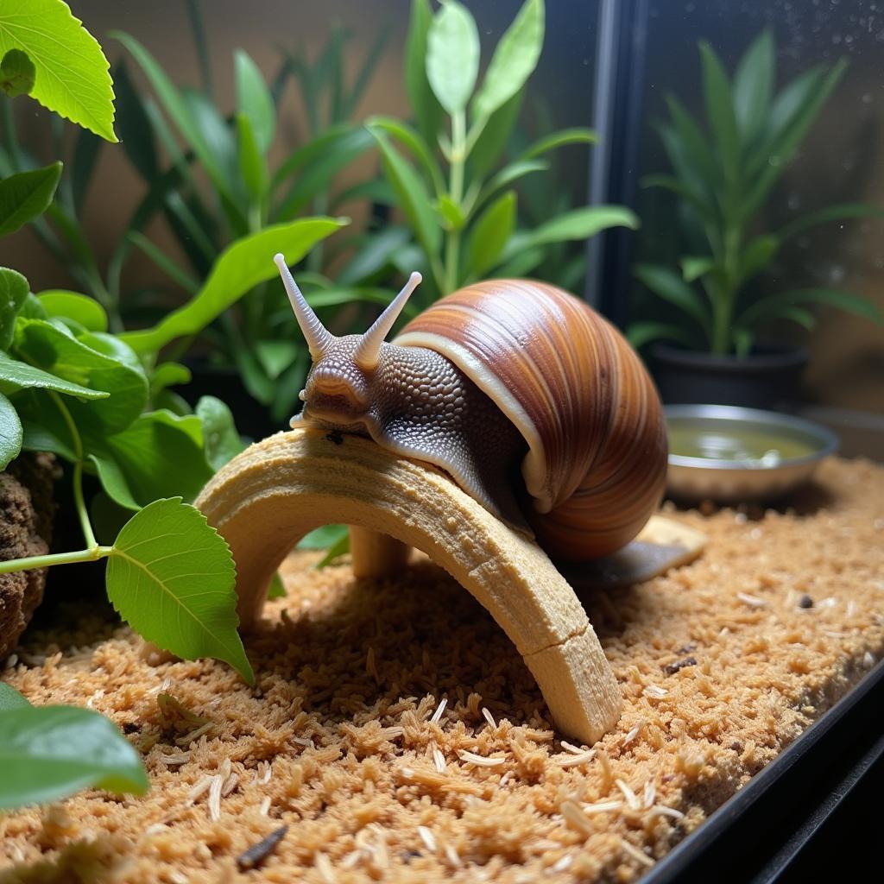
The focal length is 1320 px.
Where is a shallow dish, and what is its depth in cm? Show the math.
Pixel: (740, 452)
Opposite edges: (669, 452), (836, 449)
Apparent span = √((836 − 669)² + (452 − 449)²) = 167 px
True span ≈ 7.0 cm
Depth = focal length × true span ÷ apparent span = 1320 × 7.0 ÷ 167 = 55.3 cm
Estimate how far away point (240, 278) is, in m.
0.431
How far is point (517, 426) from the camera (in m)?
0.365
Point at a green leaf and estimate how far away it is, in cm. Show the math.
Pixel: (235, 278)
Opposite edges: (133, 348), (344, 219)
Apparent span = √((344 − 133)² + (348 − 219)²) = 247 px
True span ≈ 8.1 cm
Depth = focal length × true span ÷ apparent span = 1320 × 8.1 ÷ 247 = 43.3 cm
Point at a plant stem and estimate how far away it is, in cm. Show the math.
Pixel: (454, 197)
Opposite edges: (451, 291), (459, 110)
Apparent span = √((459 − 451)² + (291 − 110)²) = 181 px
True span ≈ 7.3 cm
Depth = focal length × true span ÷ apparent span = 1320 × 7.3 ÷ 181 = 53.2 cm
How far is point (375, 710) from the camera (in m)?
0.351
